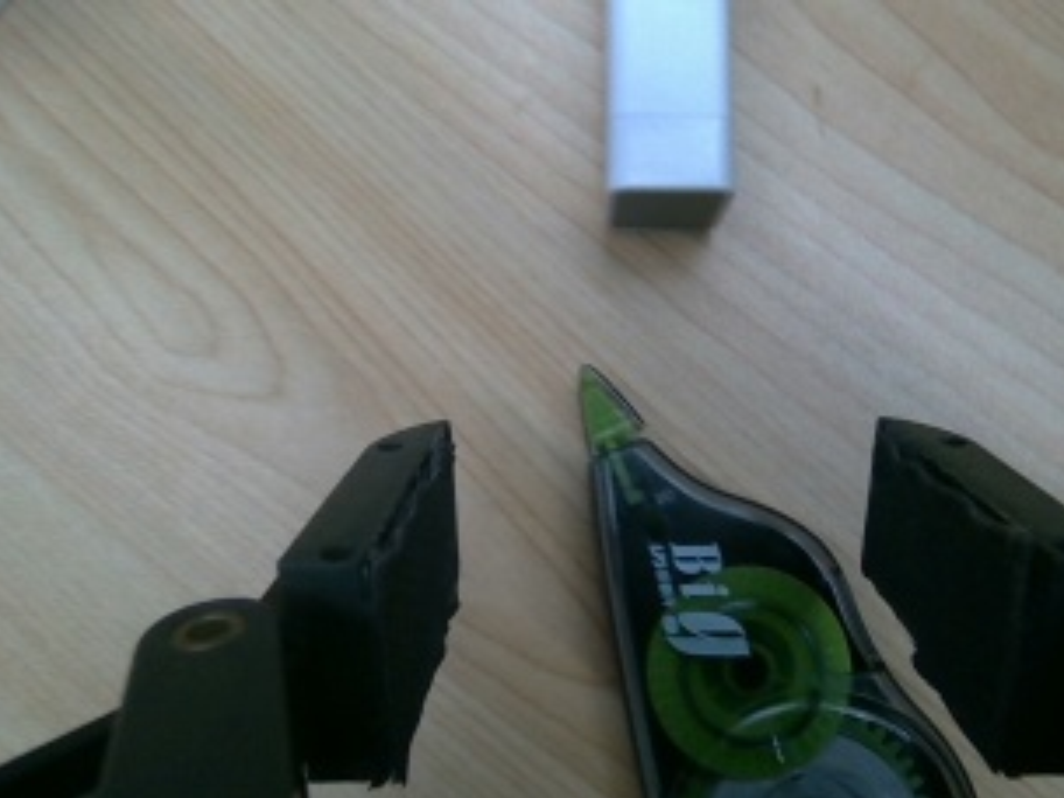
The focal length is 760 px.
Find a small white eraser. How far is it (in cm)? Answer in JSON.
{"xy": [663, 117], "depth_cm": 11.6}
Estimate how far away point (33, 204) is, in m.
0.132
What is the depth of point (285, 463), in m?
0.128
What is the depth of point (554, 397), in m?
0.131
